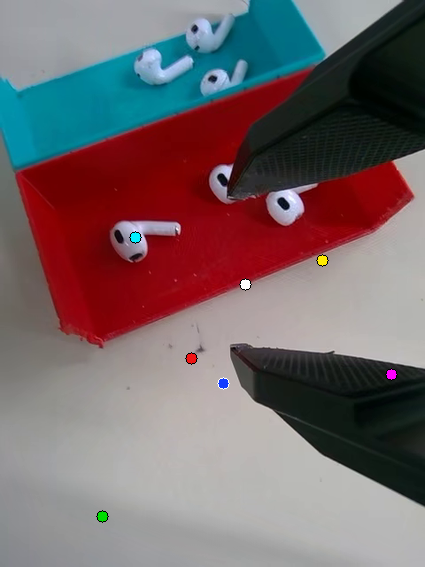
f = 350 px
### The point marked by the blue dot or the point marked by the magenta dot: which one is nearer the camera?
The point marked by the magenta dot.

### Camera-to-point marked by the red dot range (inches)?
7.2 inches.

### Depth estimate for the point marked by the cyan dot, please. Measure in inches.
6.9 inches.

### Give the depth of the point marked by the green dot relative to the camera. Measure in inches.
6.5 inches.

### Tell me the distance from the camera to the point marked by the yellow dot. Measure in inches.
7.7 inches.

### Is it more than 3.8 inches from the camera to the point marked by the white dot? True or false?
True.

